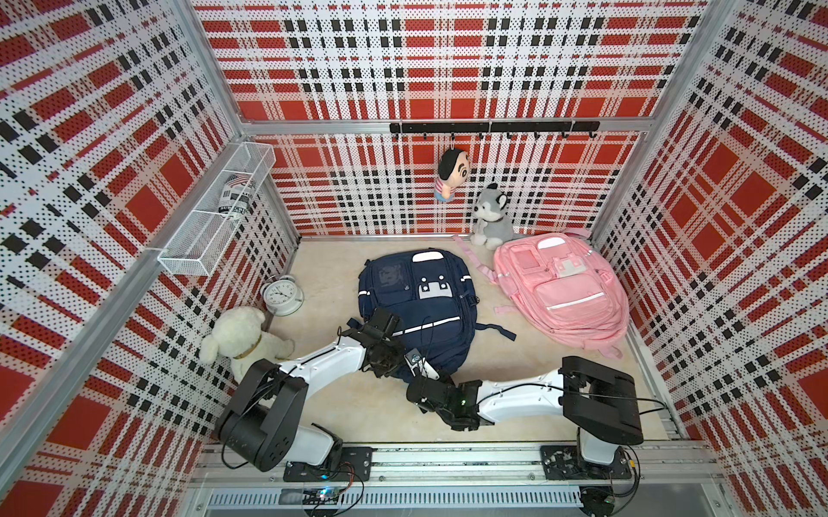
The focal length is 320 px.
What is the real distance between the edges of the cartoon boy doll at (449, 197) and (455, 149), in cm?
14.8
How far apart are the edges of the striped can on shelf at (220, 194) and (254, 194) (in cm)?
7.2
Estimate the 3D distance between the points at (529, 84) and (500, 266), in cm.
54.3
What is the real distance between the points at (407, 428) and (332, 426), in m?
0.189
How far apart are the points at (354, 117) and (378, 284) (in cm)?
50.9
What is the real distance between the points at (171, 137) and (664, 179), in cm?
126.0
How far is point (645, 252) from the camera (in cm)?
99.5
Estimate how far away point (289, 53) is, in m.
0.783
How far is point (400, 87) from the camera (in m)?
0.849
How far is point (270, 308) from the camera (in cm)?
101.0
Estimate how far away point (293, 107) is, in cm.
88.7
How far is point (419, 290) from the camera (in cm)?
102.8
